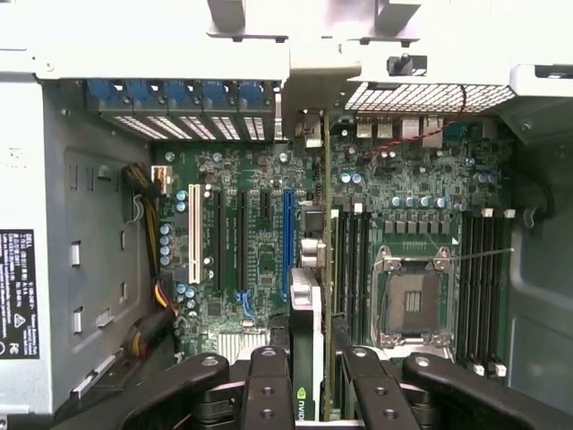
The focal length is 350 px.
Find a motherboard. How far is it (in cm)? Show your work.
Position in the image: (421, 215)
Edges: (161, 248), (507, 243)
Apparent size = sqrt((507 - 161)**2 + (248 - 243)**2) = 346 px
Actual size ~ 31.4 cm
Depth = focal length * actual size / apparent size = 350 * 31.4 / 346 = 31.8 cm
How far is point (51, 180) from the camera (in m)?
0.173
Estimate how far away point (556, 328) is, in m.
0.274
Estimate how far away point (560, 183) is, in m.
0.272
